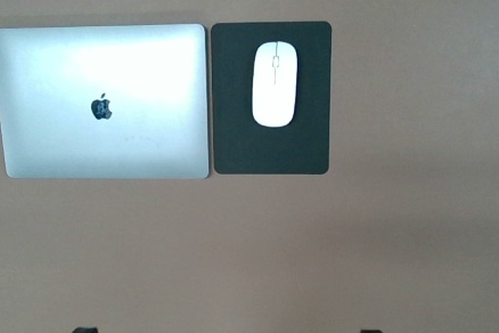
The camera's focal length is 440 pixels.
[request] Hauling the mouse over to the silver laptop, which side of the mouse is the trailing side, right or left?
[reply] right
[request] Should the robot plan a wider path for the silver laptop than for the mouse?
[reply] yes
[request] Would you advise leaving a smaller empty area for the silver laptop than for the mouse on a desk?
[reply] no
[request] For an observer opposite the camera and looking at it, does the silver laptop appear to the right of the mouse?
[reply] yes
